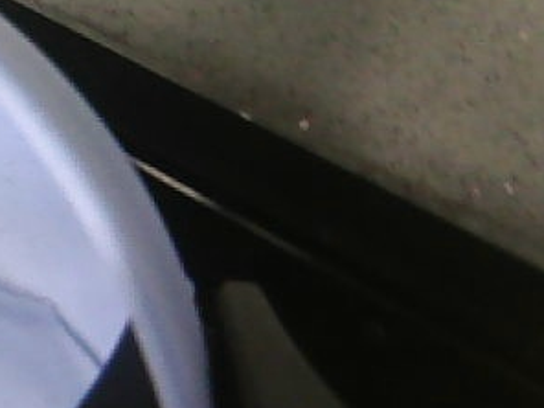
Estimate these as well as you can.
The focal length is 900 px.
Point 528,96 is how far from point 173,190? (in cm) Going straight from point 173,190 to point 528,96 covers 14.0 cm.
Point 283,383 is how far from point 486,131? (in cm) Going straight from point 486,131 to point 283,383 covers 27.3 cm.
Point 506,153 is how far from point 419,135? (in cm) Going straight from point 419,135 to point 506,153 covers 3.2 cm.
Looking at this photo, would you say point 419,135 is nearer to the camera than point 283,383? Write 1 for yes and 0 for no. 0
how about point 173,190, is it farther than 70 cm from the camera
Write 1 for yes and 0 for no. 0
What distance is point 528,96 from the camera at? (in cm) From where the picture was taken, point 528,96 is about 35.0 cm away.
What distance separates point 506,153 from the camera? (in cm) The estimated depth of point 506,153 from the camera is 34.4 cm.
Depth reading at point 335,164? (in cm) The estimated depth of point 335,164 from the camera is 34.5 cm.
